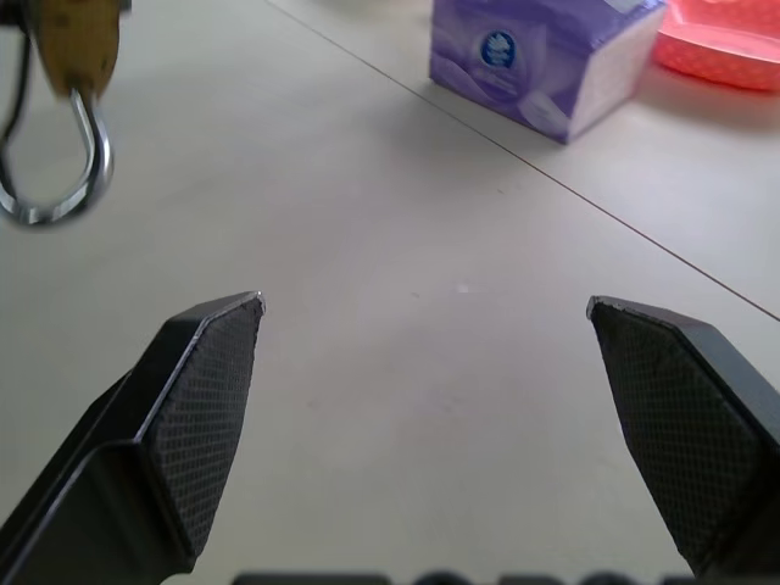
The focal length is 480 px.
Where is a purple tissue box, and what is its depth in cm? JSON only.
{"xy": [545, 55], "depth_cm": 27.1}
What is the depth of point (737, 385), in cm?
6.3
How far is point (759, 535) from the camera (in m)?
0.060
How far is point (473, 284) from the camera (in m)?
0.243
